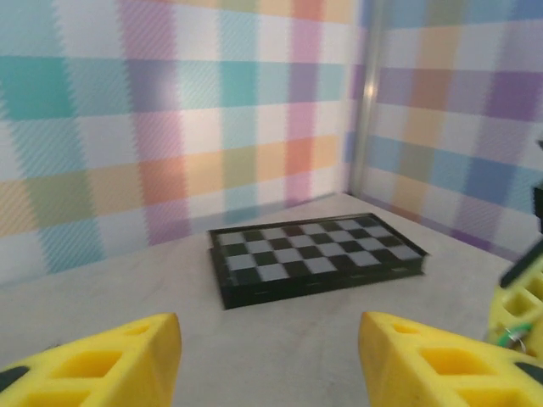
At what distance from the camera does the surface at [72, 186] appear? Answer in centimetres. 55.7 centimetres
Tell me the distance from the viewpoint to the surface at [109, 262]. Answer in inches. 23.5 inches
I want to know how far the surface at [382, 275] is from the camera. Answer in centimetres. 55.3 centimetres
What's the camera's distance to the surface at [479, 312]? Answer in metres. 0.497 metres
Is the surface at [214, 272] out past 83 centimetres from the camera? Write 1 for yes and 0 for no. 0
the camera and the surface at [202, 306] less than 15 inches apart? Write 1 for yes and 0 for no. 0
